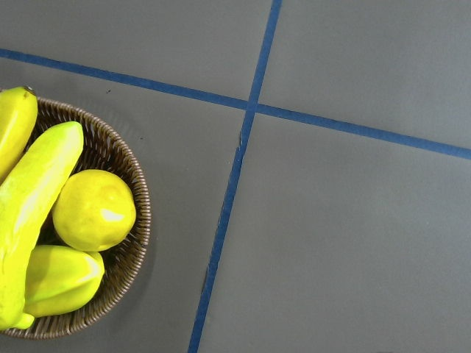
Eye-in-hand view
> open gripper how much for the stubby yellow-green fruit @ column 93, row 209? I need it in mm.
approximately 68 millimetres
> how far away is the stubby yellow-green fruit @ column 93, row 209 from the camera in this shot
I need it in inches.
approximately 11.6 inches
